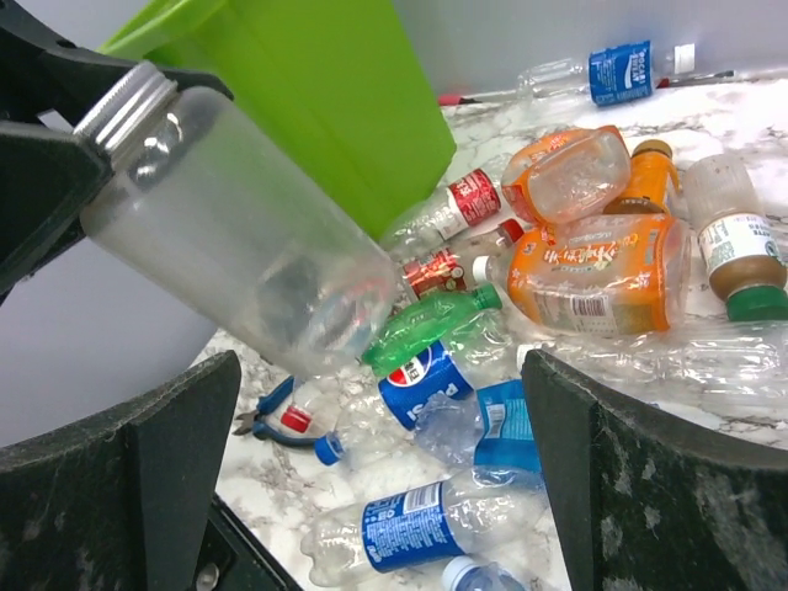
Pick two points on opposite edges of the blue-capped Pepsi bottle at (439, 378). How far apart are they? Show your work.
Physical size ≈ 22.6 cm
Edge pixels: (317, 453), (509, 336)
Size in pixels = √((509 − 317)² + (453 − 336)²) = 225 px
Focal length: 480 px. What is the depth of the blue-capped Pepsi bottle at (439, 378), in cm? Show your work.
Depth = focal length × physical size ÷ size in pixels = 480 × 22.6 ÷ 225 = 48.2 cm
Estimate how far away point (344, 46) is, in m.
0.548
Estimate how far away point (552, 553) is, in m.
0.370
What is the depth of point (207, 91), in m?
0.174
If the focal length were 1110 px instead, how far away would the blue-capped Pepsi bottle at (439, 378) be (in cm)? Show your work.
Depth = focal length × physical size ÷ size in pixels = 1110 × 22.6 ÷ 225 = 111.5 cm
